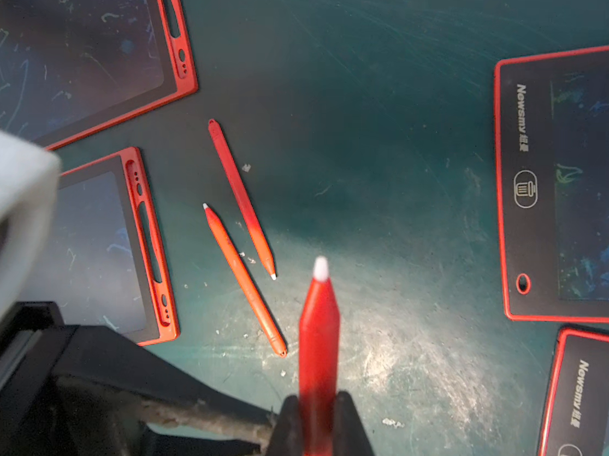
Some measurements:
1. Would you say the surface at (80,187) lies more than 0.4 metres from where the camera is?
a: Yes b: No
b
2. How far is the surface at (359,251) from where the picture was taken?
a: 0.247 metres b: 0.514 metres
a
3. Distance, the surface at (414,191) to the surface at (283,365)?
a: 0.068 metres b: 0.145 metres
b
